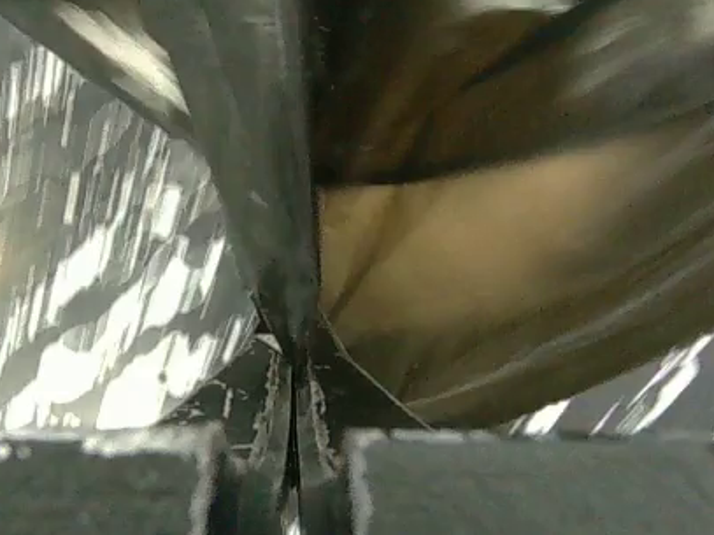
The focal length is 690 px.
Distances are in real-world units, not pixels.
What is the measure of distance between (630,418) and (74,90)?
389 mm

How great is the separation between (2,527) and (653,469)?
3.1 centimetres

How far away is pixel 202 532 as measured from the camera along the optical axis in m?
0.041

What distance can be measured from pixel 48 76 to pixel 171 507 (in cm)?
41.6

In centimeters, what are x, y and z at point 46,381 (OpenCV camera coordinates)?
(-16.9, 6.2, 36.4)

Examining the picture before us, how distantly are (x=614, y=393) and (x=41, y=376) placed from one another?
33.5cm

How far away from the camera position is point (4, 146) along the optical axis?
37.9cm

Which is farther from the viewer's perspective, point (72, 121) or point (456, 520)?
point (72, 121)

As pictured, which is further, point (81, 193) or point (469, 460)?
point (81, 193)

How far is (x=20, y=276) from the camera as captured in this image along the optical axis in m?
0.369

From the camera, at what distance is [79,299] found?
0.375 meters

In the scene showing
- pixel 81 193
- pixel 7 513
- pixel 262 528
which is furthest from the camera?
pixel 81 193

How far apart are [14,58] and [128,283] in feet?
0.502

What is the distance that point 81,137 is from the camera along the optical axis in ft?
1.277

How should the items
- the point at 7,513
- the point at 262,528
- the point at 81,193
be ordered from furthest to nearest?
1. the point at 81,193
2. the point at 262,528
3. the point at 7,513

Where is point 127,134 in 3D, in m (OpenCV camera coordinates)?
(-0.136, -0.079, 0.395)

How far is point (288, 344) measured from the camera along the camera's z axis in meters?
0.115

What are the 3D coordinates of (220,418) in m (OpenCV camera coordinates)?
(-0.017, 0.019, 0.086)

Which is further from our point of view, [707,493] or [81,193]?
[81,193]

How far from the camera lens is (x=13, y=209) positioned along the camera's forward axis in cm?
37.4

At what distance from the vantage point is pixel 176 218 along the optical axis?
39.4 cm

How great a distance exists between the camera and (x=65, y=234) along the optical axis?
0.379 m
